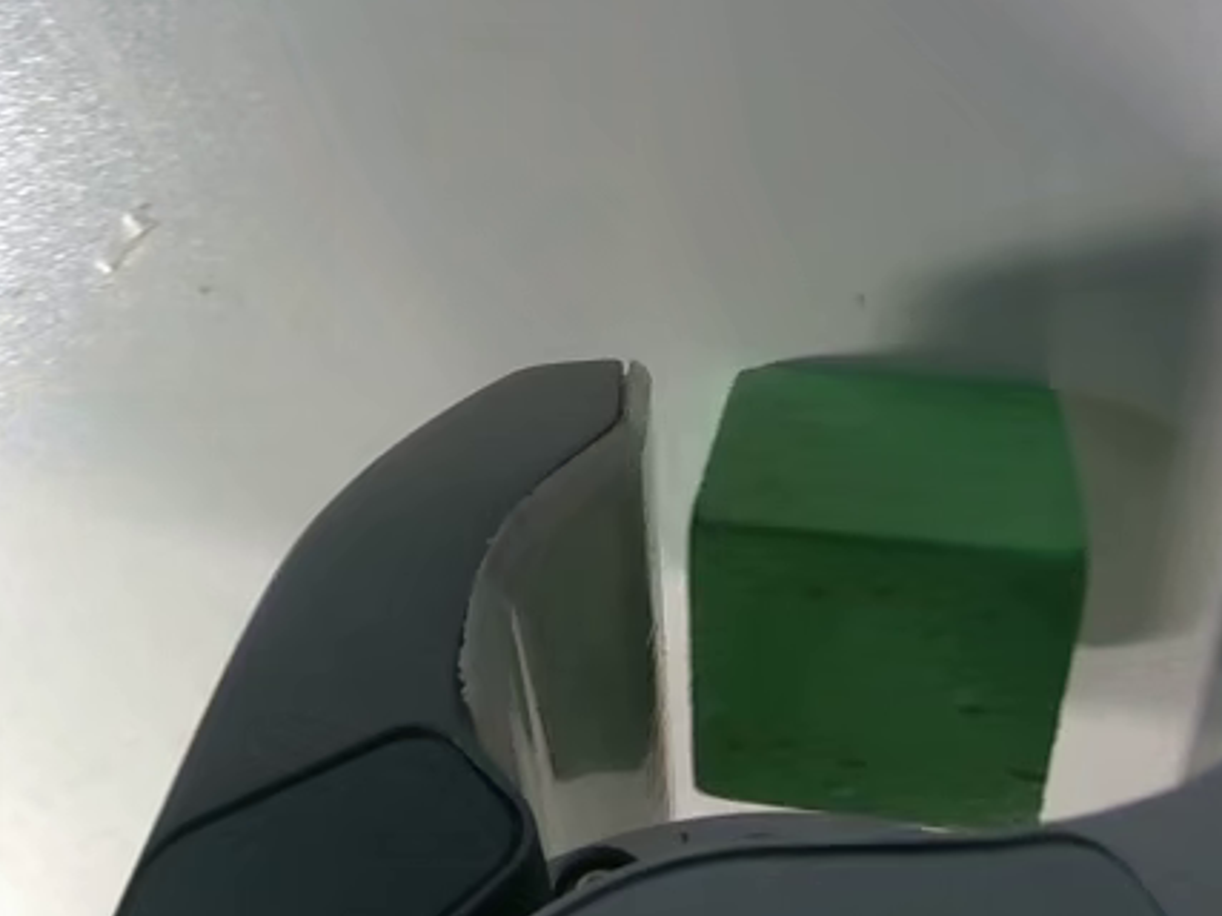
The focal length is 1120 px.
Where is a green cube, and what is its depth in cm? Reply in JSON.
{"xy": [891, 519], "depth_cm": 10.9}
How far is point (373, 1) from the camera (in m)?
0.13
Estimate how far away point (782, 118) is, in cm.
12.9
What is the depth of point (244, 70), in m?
0.14
